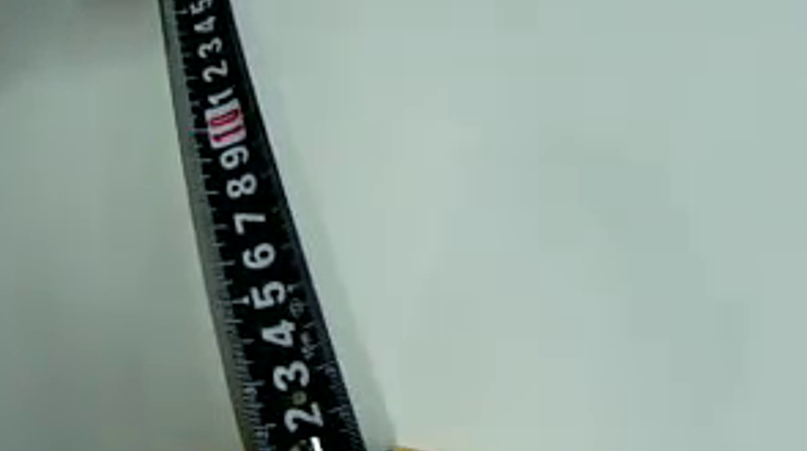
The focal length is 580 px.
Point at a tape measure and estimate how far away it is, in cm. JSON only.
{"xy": [280, 362], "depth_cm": 12.5}
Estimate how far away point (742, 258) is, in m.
0.148
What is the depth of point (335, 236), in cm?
15.6
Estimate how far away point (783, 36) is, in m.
0.191
